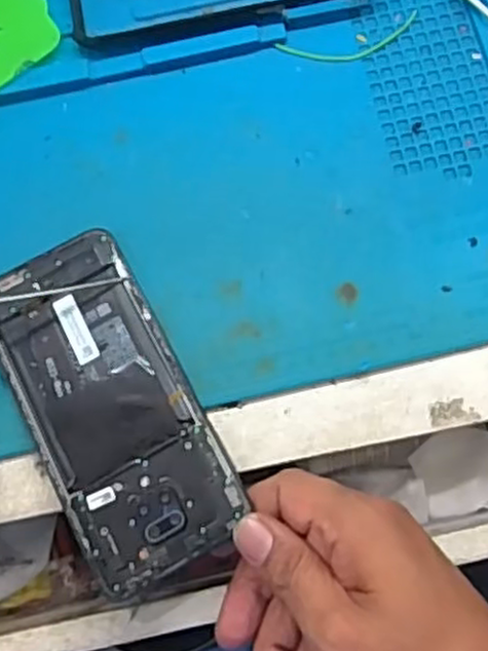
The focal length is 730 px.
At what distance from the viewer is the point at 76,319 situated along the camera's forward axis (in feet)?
1.189

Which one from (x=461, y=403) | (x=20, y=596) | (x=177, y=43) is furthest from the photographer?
(x=20, y=596)

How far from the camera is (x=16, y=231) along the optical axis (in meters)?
0.395

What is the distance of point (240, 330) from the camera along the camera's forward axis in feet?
1.205

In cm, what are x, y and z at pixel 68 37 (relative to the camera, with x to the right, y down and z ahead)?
(-9.6, -15.7, 39.0)

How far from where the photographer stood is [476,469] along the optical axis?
0.415 meters

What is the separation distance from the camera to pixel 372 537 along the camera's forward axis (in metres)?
0.299

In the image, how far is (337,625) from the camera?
285mm

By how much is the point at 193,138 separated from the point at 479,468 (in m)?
0.245

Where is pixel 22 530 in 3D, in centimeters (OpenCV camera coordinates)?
(-11.8, 10.9, 41.3)

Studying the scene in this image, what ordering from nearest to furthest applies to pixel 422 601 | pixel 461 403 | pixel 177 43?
pixel 422 601 → pixel 461 403 → pixel 177 43

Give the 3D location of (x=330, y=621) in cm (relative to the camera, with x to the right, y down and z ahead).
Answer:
(3.3, 11.1, 28.7)

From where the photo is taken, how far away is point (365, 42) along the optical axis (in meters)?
0.391

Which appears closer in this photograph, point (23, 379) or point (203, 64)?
point (23, 379)

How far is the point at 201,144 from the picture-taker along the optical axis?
391mm

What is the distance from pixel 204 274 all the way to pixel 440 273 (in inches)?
4.72

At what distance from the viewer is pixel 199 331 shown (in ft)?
1.203

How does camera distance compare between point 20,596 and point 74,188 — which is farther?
point 20,596

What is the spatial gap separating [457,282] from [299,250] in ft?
0.269

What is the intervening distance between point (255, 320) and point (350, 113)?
124 mm

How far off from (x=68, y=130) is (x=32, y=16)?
0.066m

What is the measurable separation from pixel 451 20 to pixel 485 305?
0.540 ft
